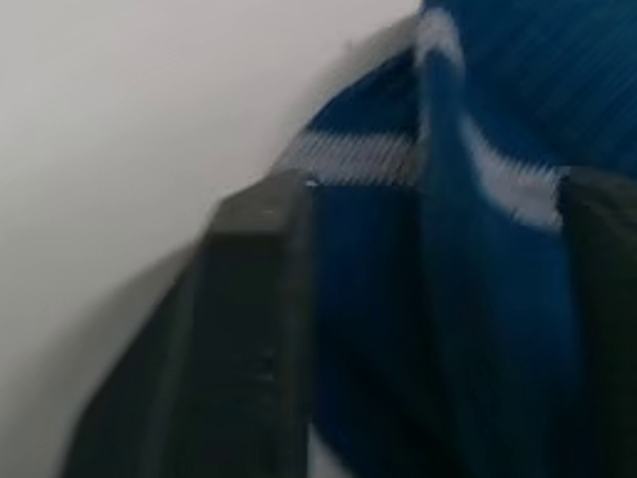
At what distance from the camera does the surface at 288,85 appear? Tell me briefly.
Close to 0.132 m.
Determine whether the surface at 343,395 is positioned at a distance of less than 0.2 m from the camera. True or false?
True
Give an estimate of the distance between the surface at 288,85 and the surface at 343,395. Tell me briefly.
About 0.047 m apart.
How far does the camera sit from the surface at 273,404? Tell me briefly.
Roughly 0.066 m.
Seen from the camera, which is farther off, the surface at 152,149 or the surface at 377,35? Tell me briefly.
I think the surface at 377,35.
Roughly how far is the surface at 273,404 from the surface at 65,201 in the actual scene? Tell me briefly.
It's about 0.055 m.
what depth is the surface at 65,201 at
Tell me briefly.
It's about 0.112 m away.
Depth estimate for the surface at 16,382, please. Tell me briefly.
Maybe 0.102 m.
